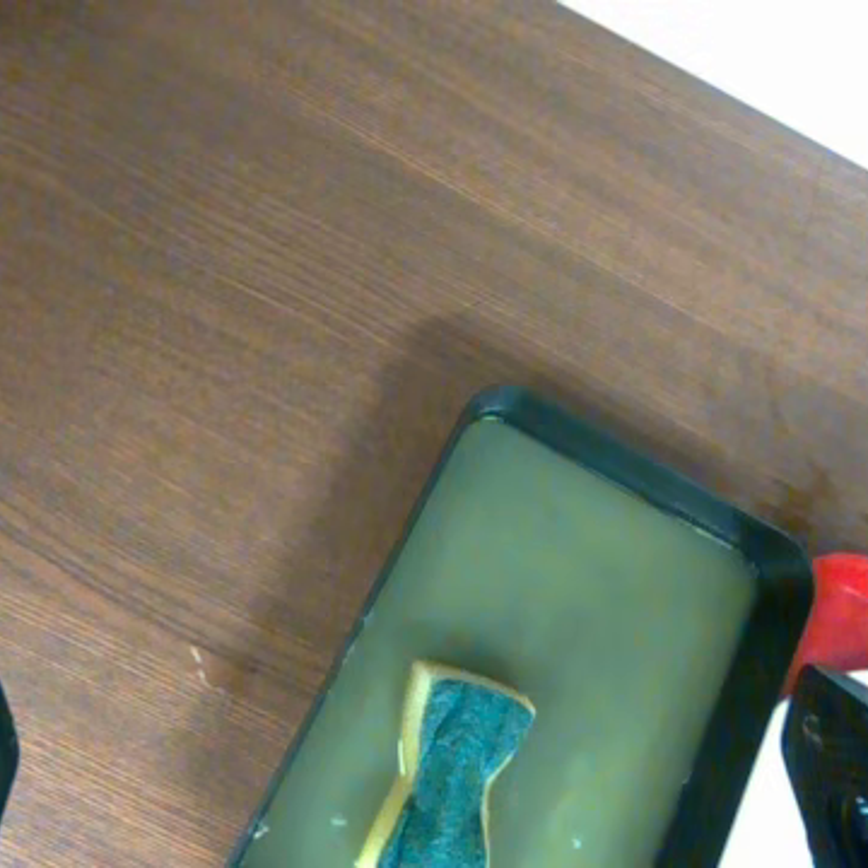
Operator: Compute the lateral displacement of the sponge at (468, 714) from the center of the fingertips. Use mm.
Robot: 28mm to the right
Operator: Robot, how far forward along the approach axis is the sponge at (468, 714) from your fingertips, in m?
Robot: about 0.183m
